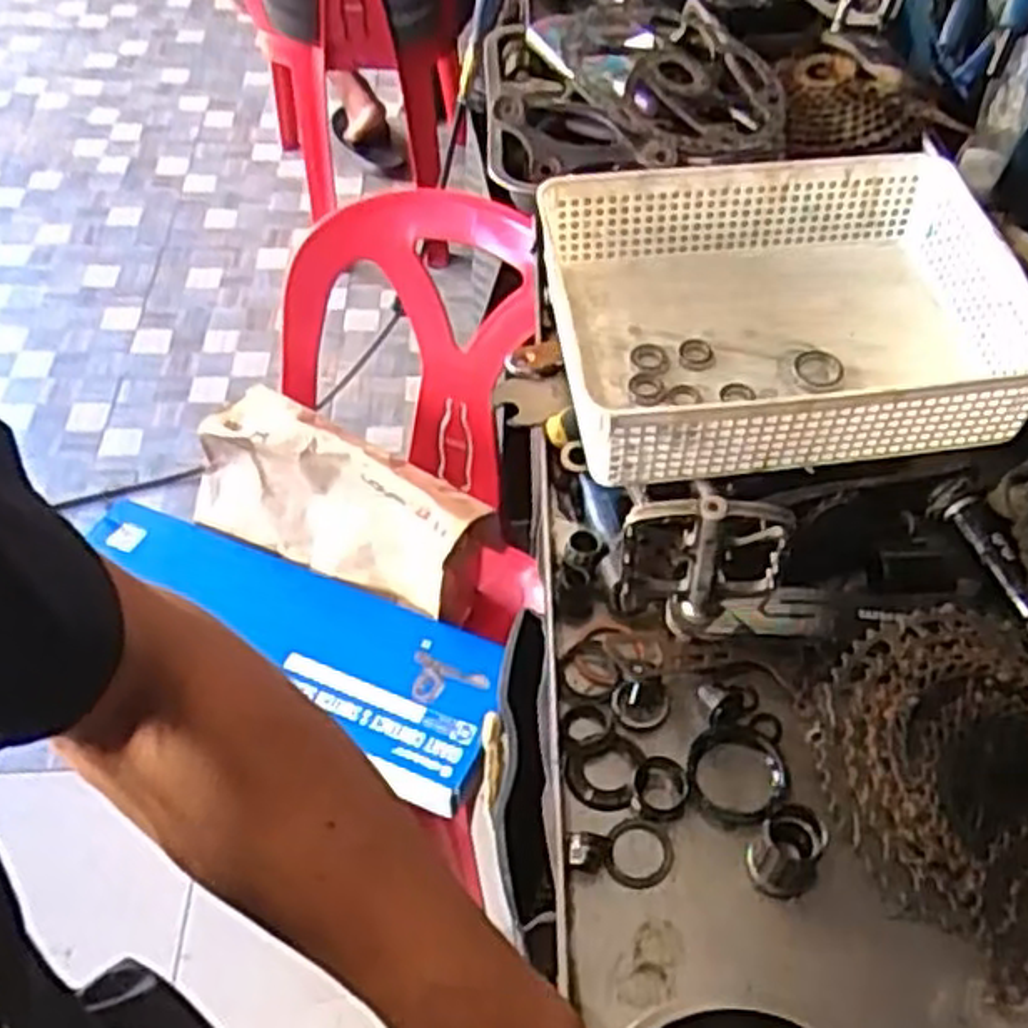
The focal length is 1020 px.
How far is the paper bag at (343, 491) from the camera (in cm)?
110.4
